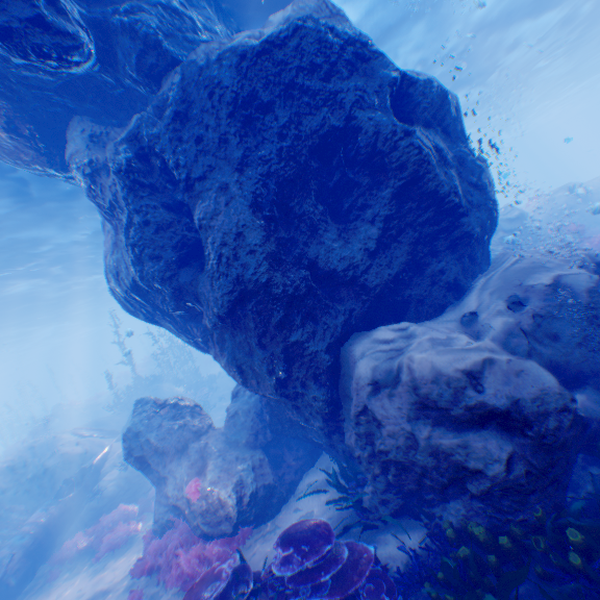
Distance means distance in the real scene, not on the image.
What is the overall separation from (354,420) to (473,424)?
86.6 inches

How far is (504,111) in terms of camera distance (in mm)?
37000

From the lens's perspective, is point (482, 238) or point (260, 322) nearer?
point (260, 322)

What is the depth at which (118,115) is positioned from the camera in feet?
26.6

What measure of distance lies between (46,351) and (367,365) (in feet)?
262

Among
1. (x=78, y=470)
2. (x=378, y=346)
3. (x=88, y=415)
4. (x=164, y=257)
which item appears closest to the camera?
(x=378, y=346)

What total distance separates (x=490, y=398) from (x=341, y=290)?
3.45 m

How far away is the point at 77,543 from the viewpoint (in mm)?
12269

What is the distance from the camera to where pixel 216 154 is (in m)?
6.51

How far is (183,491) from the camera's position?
7895 millimetres

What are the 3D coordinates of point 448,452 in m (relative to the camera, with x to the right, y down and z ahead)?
(2.05, 2.09, 4.63)

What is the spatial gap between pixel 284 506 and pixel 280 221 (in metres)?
6.69

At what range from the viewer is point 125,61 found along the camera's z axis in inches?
262

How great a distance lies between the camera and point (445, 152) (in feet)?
22.7

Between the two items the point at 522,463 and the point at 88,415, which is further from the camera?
the point at 88,415

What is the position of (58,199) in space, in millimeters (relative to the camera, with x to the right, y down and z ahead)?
(-11019, -4632, 15300)

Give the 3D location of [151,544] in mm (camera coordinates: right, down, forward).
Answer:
(-3585, 5906, 8368)

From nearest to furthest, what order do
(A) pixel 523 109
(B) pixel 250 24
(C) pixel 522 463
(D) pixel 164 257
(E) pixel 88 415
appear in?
(C) pixel 522 463 → (D) pixel 164 257 → (B) pixel 250 24 → (E) pixel 88 415 → (A) pixel 523 109

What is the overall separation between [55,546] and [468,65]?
31.6 metres

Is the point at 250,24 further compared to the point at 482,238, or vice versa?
the point at 250,24

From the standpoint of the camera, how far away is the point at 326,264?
6840mm

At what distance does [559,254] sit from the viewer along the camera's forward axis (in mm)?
6815

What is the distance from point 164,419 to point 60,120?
315 inches
